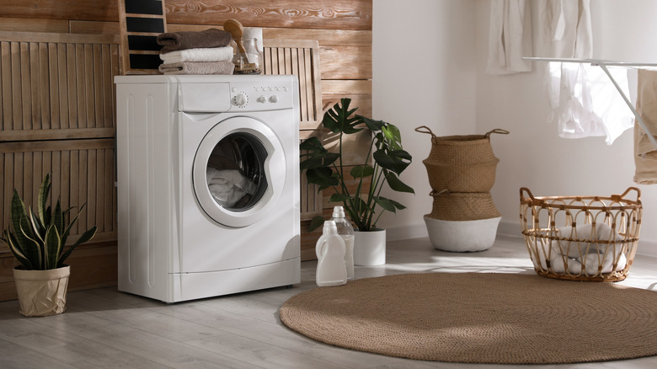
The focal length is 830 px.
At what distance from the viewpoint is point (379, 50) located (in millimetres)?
4219

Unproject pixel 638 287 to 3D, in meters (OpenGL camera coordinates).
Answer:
(1.17, -0.39, -3.13)

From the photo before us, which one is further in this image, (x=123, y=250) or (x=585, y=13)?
(x=585, y=13)

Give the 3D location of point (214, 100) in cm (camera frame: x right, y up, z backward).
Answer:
(-40, 29, -289)

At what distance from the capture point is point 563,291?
2998 mm

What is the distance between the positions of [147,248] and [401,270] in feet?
3.67

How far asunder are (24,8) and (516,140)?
8.75ft

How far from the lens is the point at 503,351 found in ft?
7.36

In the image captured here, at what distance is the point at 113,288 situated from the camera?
3215 mm

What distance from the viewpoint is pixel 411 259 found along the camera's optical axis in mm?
3820

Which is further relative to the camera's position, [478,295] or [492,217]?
[492,217]

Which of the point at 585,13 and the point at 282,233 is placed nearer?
the point at 282,233

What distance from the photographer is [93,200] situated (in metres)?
3.17

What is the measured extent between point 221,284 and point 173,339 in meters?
0.56

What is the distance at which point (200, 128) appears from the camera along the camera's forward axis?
2.87m

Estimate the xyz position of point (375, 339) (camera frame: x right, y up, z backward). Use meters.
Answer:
(0.13, -0.44, -2.38)

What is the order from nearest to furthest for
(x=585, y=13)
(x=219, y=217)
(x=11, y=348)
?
1. (x=11, y=348)
2. (x=219, y=217)
3. (x=585, y=13)

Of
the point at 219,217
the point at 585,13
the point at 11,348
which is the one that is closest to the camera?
the point at 11,348

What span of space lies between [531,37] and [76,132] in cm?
246

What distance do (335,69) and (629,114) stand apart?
1370 mm

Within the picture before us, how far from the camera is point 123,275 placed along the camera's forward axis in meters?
3.11

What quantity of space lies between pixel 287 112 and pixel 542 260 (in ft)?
3.80

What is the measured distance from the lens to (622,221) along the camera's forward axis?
325 cm
